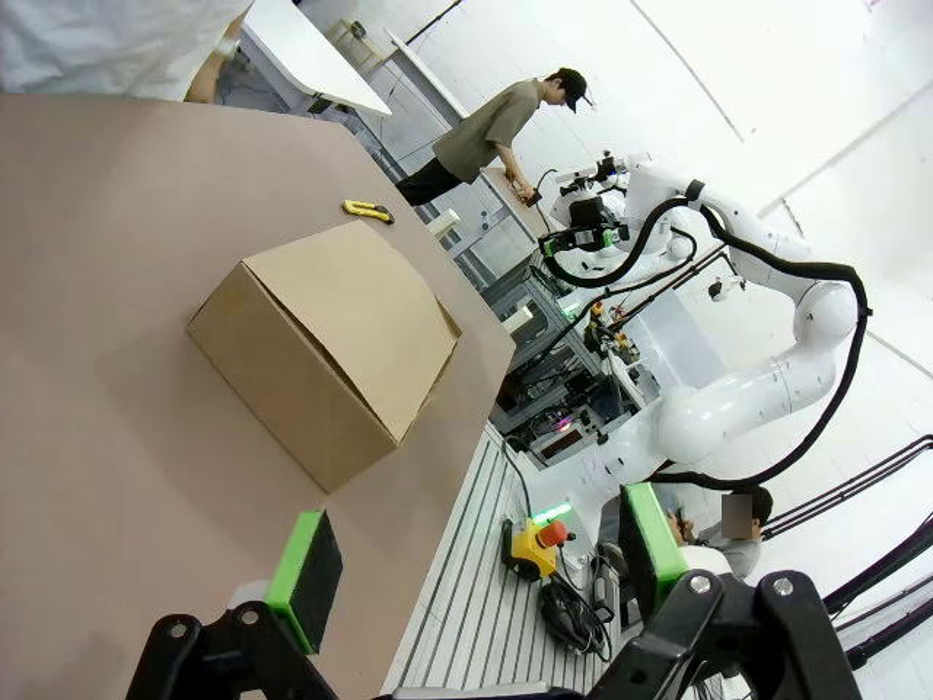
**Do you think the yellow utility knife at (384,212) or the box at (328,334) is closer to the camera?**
box

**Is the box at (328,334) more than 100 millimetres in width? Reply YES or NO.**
YES

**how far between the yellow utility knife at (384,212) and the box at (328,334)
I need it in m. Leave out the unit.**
0.546

